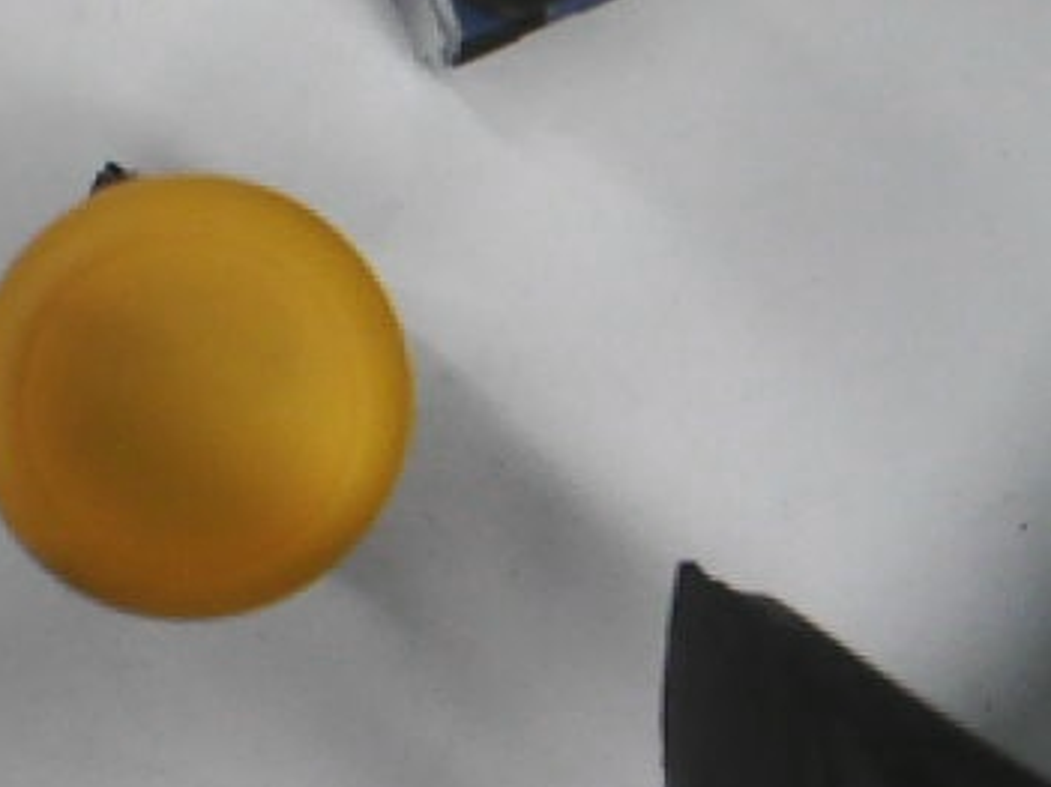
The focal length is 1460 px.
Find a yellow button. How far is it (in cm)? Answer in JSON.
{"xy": [193, 381], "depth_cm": 12.5}
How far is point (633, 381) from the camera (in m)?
0.207
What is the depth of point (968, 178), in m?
0.207
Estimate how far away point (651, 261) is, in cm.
20.5
